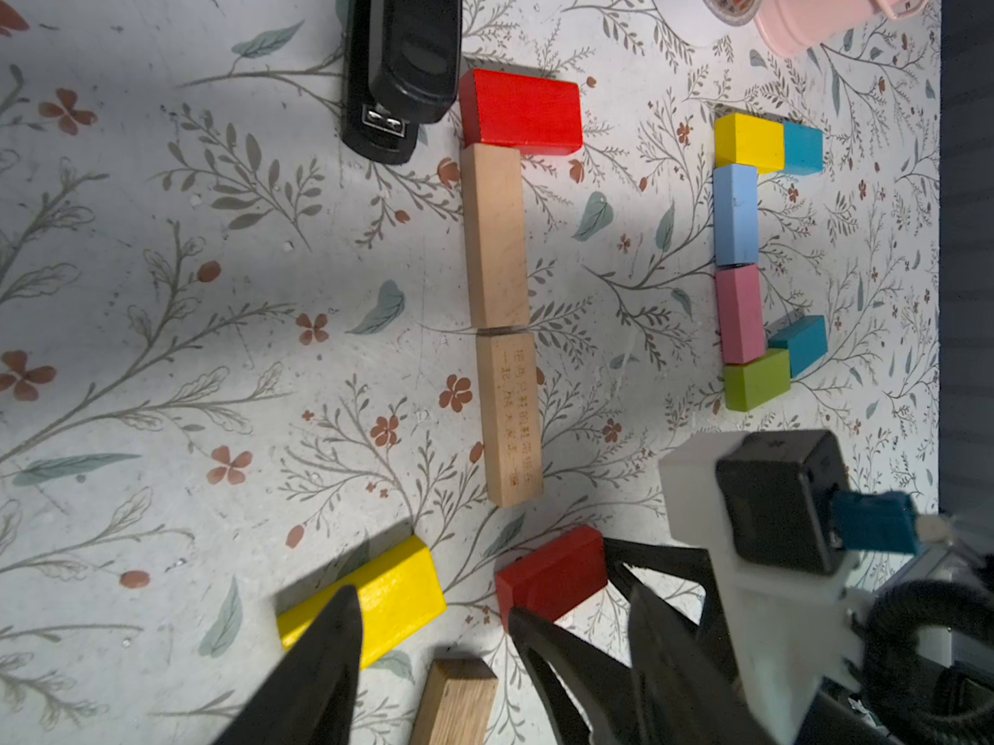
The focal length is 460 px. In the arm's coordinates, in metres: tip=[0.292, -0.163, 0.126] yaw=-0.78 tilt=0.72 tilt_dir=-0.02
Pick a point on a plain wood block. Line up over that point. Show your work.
Plain wood block: pixel (495, 236)
Where the gripper would land: (349, 484)
Error right in the picture ~ 0.059 m
Error up in the picture ~ 0.098 m
Picture right, in the arm's axes = (cos(yaw), sin(yaw)) = (cos(-0.78), sin(-0.78)) = (0.711, -0.703)
Picture up, in the arm's axes = (-sin(yaw), cos(yaw)) = (0.703, 0.711)
Move = error right * picture right + error up * picture up = 0.059 * (0.711, -0.703) + 0.098 * (0.703, 0.711) = (0.111, 0.028) m
Target = tip + move = (0.292, -0.163) + (0.111, 0.028) = (0.403, -0.135) m
Distance to move = sqrt(0.111**2 + 0.028**2) = 0.114 m
Lined up before the move (within 0.02 m)? 0.114 >= 0.02, so no
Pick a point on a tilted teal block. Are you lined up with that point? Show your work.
Tilted teal block: pixel (800, 344)
Where the gripper would land: (349, 484)
Error right in the picture ~ 0.333 m
Error up in the picture ~ 0.054 m
Picture right, in the arm's axes = (cos(yaw), sin(yaw)) = (cos(-0.78), sin(-0.78)) = (0.711, -0.703)
Picture up, in the arm's axes = (-sin(yaw), cos(yaw)) = (0.703, 0.711)
Move = error right * picture right + error up * picture up = 0.333 * (0.711, -0.703) + 0.054 * (0.703, 0.711) = (0.275, -0.196) m
Target = tip + move = (0.292, -0.163) + (0.275, -0.196) = (0.567, -0.359) m
Distance to move = sqrt(0.275**2 + (-0.196)**2) = 0.338 m
Lined up (within 0.02 m)? 0.338 >= 0.02, so no
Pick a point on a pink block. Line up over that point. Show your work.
Pink block: pixel (739, 312)
Where the gripper would land: (349, 484)
Error right in the picture ~ 0.249 m
Error up in the picture ~ 0.074 m
Picture right, in the arm's axes = (cos(yaw), sin(yaw)) = (cos(-0.78), sin(-0.78)) = (0.711, -0.703)
Picture up, in the arm's axes = (-sin(yaw), cos(yaw)) = (0.703, 0.711)
Move = error right * picture right + error up * picture up = 0.249 * (0.711, -0.703) + 0.074 * (0.703, 0.711) = (0.229, -0.122) m
Target = tip + move = (0.292, -0.163) + (0.229, -0.122) = (0.521, -0.285) m
Distance to move = sqrt(0.229**2 + (-0.122)**2) = 0.259 m
Lined up before the move (within 0.02 m)? 0.259 >= 0.02, so no
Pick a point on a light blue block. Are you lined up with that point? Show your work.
Light blue block: pixel (736, 215)
Where the gripper would land: (349, 484)
Error right in the picture ~ 0.244 m
Error up in the picture ~ 0.133 m
Picture right, in the arm's axes = (cos(yaw), sin(yaw)) = (cos(-0.78), sin(-0.78)) = (0.711, -0.703)
Picture up, in the arm's axes = (-sin(yaw), cos(yaw)) = (0.703, 0.711)
Move = error right * picture right + error up * picture up = 0.244 * (0.711, -0.703) + 0.133 * (0.703, 0.711) = (0.267, -0.077) m
Target = tip + move = (0.292, -0.163) + (0.267, -0.077) = (0.559, -0.240) m
Distance to move = sqrt(0.267**2 + (-0.077)**2) = 0.278 m
Lined up (within 0.02 m)? 0.278 >= 0.02, so no
